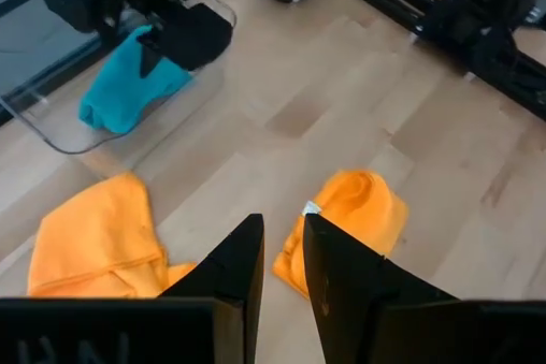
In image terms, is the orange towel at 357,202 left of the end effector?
no
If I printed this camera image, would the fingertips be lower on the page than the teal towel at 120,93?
yes
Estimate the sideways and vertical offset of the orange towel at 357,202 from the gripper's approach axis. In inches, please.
4.4 to the right; 4.4 down
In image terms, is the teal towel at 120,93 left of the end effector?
yes
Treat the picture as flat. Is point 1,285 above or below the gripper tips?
below
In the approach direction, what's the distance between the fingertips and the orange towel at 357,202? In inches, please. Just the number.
10.7
